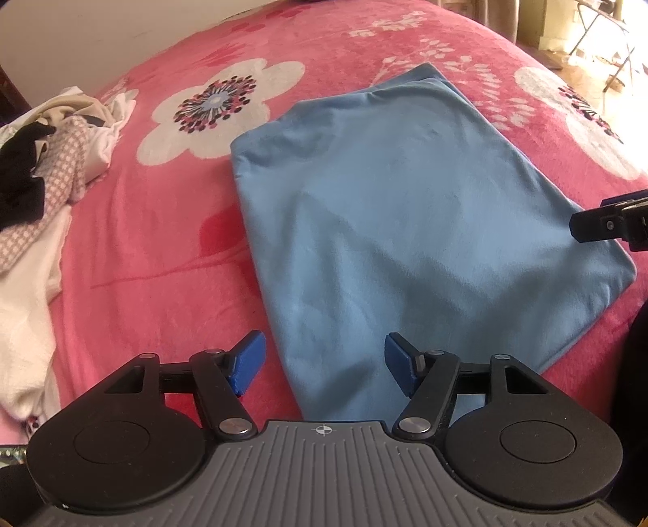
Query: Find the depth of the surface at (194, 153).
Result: 29.7 cm
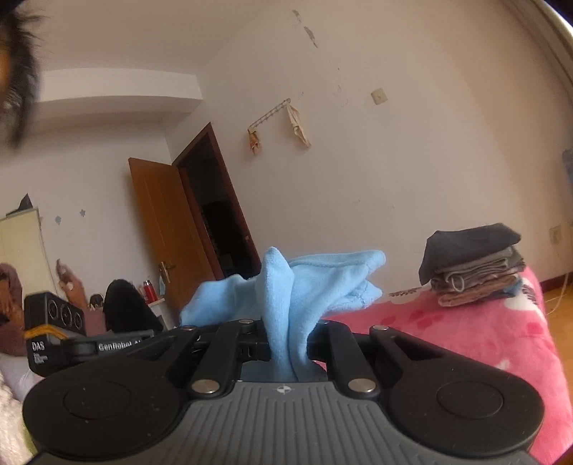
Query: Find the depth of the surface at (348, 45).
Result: 127.2 cm
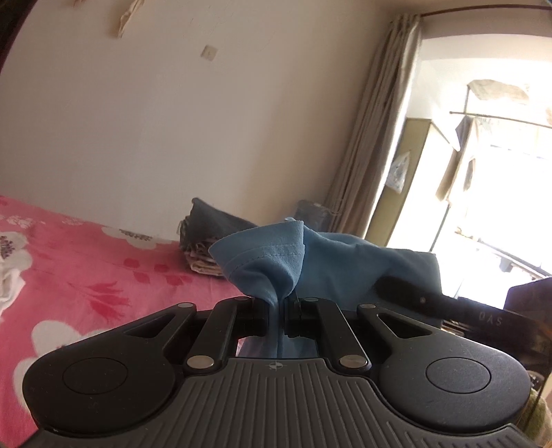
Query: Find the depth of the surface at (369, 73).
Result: 155.9 cm
